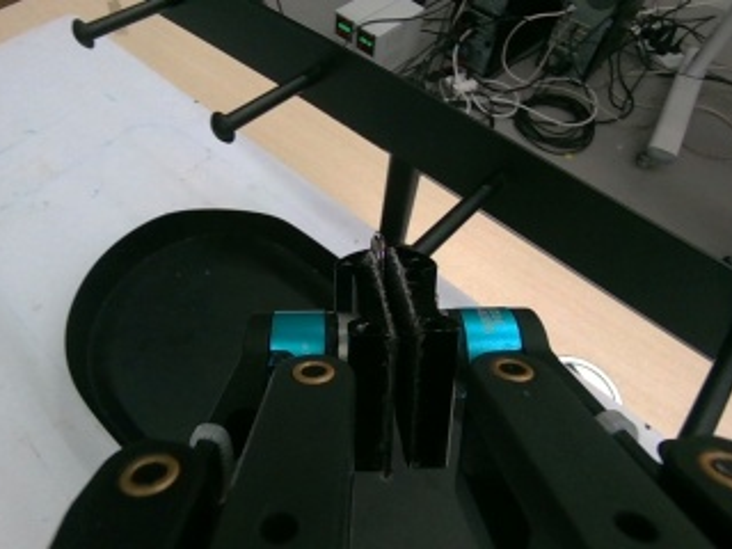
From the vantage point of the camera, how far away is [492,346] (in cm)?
8.5

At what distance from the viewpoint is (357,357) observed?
0.08m

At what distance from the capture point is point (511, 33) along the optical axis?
1.39 meters

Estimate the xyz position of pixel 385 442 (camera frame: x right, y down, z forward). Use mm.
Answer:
(3, 29, 85)

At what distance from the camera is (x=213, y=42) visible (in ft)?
0.56

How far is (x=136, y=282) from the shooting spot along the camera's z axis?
30.8 centimetres

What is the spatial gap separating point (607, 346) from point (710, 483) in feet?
1.01

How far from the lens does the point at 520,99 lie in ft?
4.81

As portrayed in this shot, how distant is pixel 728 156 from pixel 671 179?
0.21 m

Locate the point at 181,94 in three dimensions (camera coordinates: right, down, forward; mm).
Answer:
(-155, -151, 405)

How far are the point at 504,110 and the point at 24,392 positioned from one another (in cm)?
141.7

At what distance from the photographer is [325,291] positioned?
12.47 inches

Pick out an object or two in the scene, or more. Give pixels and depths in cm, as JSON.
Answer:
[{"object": "peg rack bar", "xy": [483, 149], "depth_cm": 13.6}]

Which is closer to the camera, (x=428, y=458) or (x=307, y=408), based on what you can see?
(x=307, y=408)

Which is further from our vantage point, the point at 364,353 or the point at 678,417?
the point at 678,417

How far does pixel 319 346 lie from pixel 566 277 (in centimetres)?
31.8

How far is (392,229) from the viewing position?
0.649 feet
